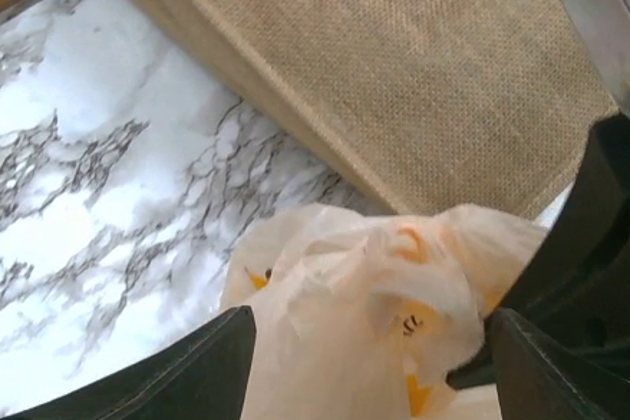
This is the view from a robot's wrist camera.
Relative to the hand, does the tan jute tote fall on the left or right? Answer: Right
How far past the fingertips, in the pointing direction, is the knotted peach plastic bag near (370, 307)? Answer: 32 mm
